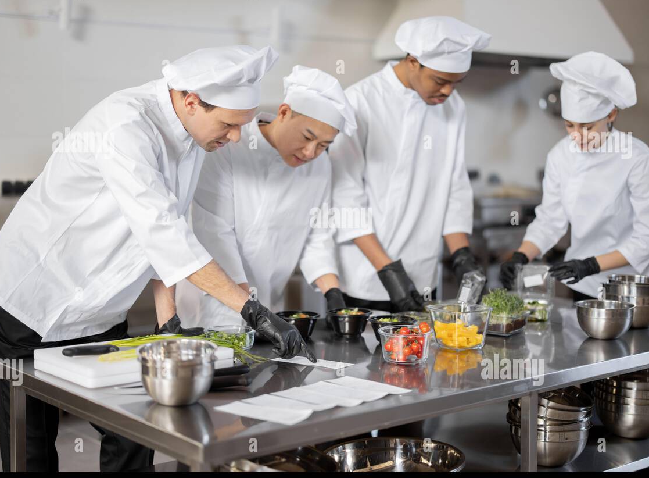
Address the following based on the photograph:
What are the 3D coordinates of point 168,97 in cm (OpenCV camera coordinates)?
(-41, -37, 206)

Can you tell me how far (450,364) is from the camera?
79.5 inches

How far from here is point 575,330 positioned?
2531mm

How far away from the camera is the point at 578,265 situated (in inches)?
112

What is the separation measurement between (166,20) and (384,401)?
380 centimetres

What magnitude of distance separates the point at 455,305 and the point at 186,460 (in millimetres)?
1103

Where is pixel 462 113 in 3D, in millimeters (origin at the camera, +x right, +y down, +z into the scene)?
(562, -509, 3122)

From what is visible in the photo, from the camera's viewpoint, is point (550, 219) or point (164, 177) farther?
point (550, 219)

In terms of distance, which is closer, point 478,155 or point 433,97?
point 433,97

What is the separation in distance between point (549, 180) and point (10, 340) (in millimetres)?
2187

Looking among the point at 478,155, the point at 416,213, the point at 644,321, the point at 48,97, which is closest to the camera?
the point at 644,321

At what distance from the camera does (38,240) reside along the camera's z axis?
81.7 inches

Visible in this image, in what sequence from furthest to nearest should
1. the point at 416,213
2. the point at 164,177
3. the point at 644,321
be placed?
1. the point at 416,213
2. the point at 644,321
3. the point at 164,177

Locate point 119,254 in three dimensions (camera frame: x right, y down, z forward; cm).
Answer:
(-55, 4, 208)

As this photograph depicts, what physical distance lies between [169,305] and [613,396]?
1.41 meters

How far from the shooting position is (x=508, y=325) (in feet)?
7.77

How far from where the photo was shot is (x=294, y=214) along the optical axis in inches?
104

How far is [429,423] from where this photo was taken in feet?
8.39

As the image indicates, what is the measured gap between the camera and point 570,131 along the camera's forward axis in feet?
9.77

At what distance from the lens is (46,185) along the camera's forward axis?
210 centimetres

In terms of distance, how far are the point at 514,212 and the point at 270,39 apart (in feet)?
7.21

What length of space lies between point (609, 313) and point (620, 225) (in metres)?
0.86
